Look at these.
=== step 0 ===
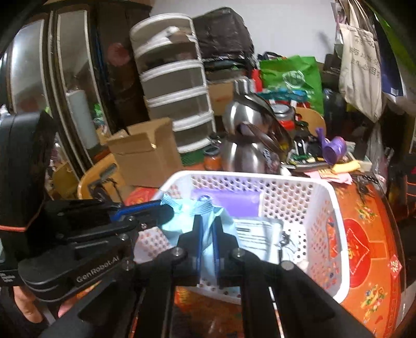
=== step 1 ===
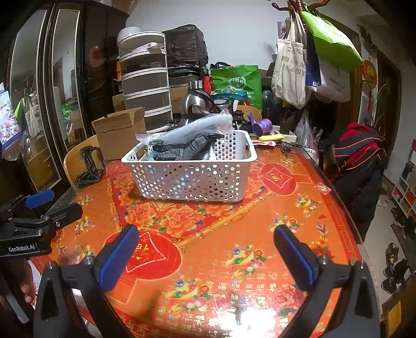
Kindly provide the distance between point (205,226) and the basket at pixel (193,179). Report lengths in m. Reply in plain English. Best guess: 0.105 metres.
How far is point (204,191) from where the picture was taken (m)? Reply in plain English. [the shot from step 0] About 0.327 metres.
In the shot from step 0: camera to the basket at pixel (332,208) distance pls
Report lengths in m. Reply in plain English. 0.183 metres from the camera.
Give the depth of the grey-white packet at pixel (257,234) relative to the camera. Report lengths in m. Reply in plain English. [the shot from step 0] Looks like 0.177 metres.
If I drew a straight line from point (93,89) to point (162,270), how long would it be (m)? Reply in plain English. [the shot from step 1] Somewhere around 1.546 metres.
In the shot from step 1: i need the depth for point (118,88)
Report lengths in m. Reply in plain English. 1.129 metres from the camera.
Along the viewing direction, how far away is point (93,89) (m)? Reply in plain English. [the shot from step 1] Depth: 1.003 metres.
